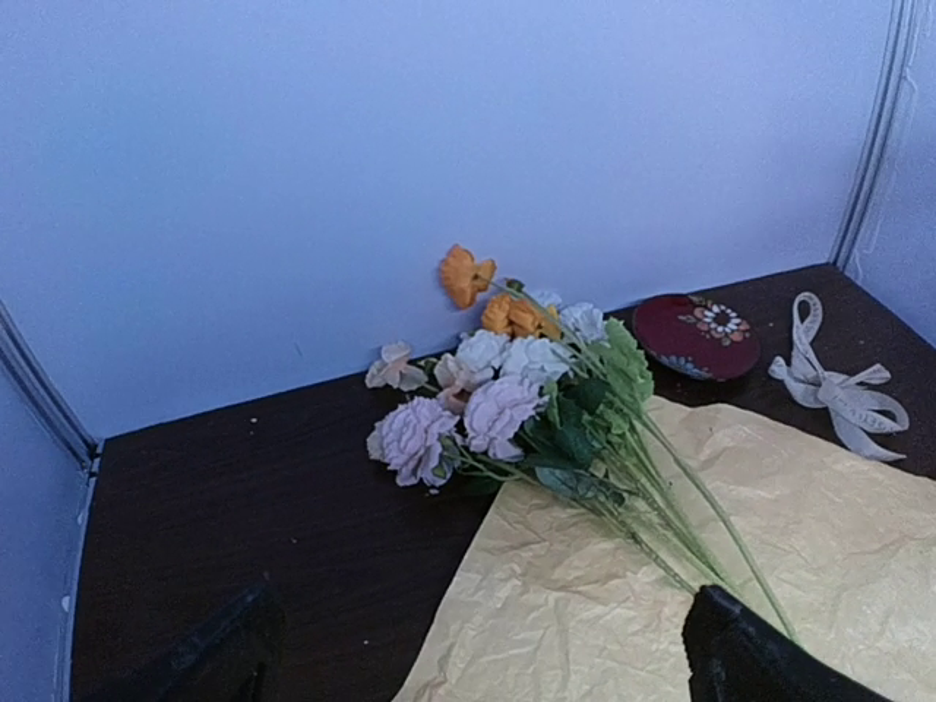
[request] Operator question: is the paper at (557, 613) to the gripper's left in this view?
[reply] nope
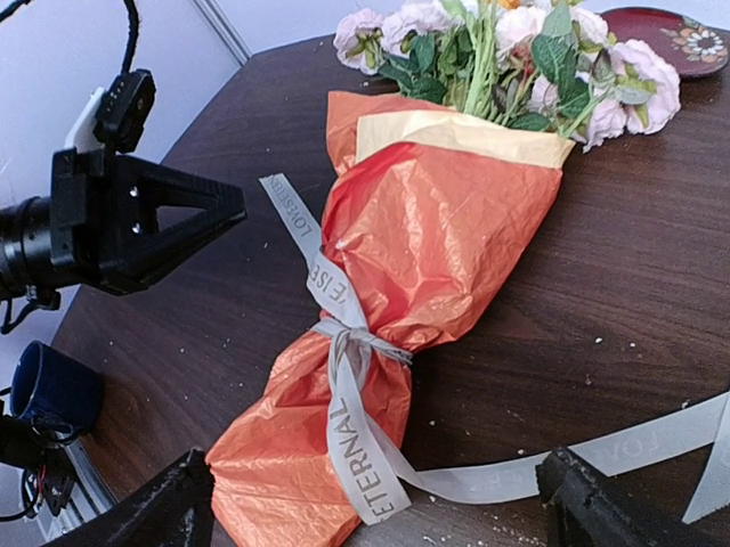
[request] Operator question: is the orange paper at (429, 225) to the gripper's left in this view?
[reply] nope
